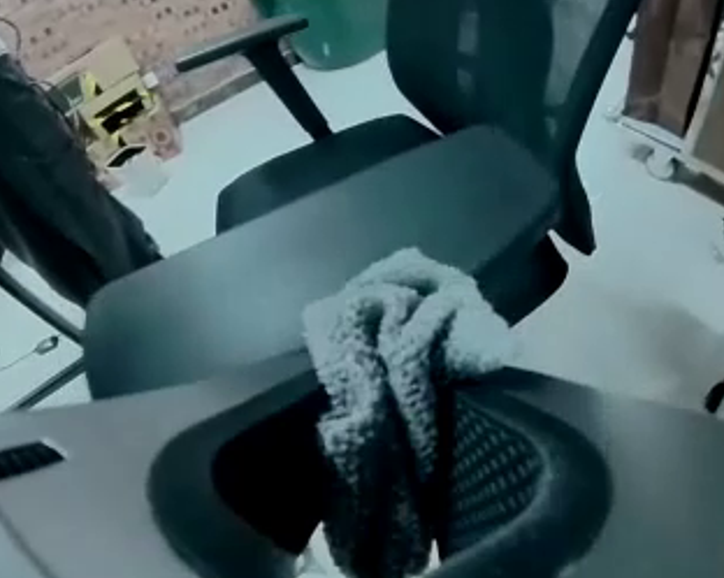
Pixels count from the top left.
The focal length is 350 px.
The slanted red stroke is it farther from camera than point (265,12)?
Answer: Not visible
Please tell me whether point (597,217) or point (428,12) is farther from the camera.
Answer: point (597,217)
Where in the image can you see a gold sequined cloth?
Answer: Not visible
